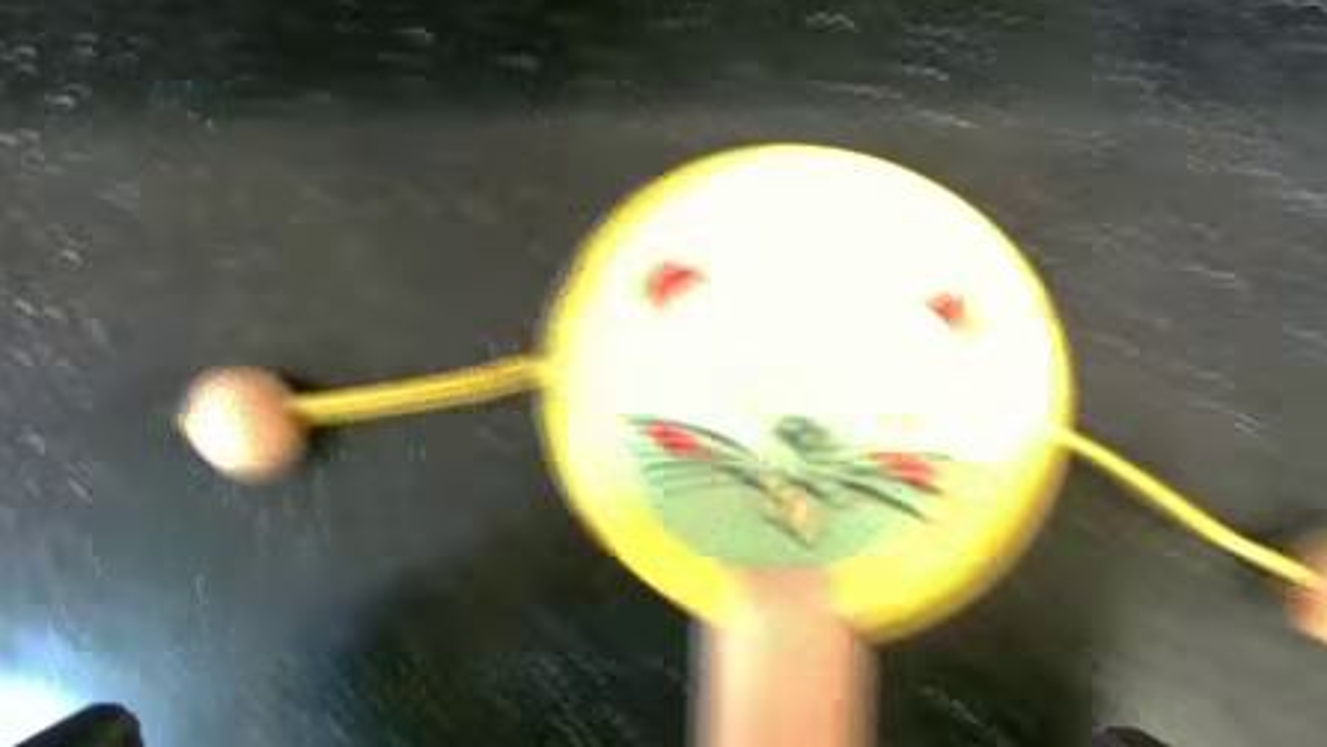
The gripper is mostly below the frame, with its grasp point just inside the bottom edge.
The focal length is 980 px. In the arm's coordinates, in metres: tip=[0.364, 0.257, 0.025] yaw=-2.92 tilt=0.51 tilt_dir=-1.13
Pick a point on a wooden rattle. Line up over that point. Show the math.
Wooden rattle: at (766, 504)
Spot straight below the gripper: (633, 687)
Offset right in the image ≈ 0.015 m
Offset up in the image ≈ 0.023 m
Image right, in the arm's axes = (cos(yaw), sin(yaw)) = (cos(-2.92), sin(-2.92)) = (-0.976, -0.220)
Image up, in the arm's axes = (-sin(yaw), cos(yaw)) = (0.220, -0.976)
Move = offset right × image right + offset up × image up = 0.015 × (-0.976, -0.220) + 0.023 × (0.220, -0.976) = (-0.010, -0.026) m
Goal = tip + move = (0.364, 0.257) + (-0.010, -0.026) = (0.354, 0.231) m
Distance to move = √((-0.010)² + (-0.026)²) = 0.028 m
Lined up before moving (within 0.02 m)? 0.028 ≥ 0.02, so no
